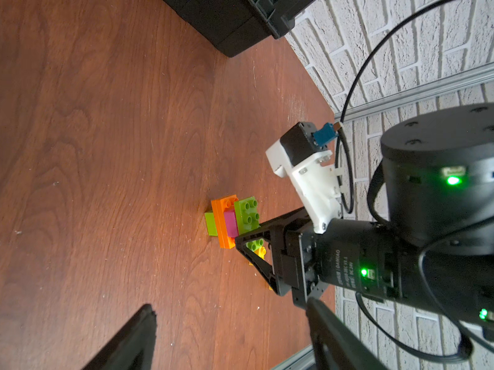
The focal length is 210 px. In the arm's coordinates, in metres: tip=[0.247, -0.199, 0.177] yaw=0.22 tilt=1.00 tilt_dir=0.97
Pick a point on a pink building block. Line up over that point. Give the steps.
Pink building block: pixel (232, 221)
Where the gripper would land: (106, 262)
Gap right in the picture ≈ 0.126 m
Gap up in the picture ≈ 0.037 m
Picture right, in the arm's axes = (cos(yaw), sin(yaw)) = (cos(0.22), sin(0.22)) = (0.976, 0.218)
Picture up, in the arm's axes = (-sin(yaw), cos(yaw)) = (-0.218, 0.976)
Move = gap right × picture right + gap up × picture up = 0.126 × (0.976, 0.218) + 0.037 × (-0.218, 0.976) = (0.115, 0.064) m
Goal = tip + move = (0.247, -0.199) + (0.115, 0.064) = (0.362, -0.135) m
Distance to move = √(0.115² + 0.064²) = 0.132 m
Lined up before the move (within 0.02 m)? 0.132 ≥ 0.02, so no
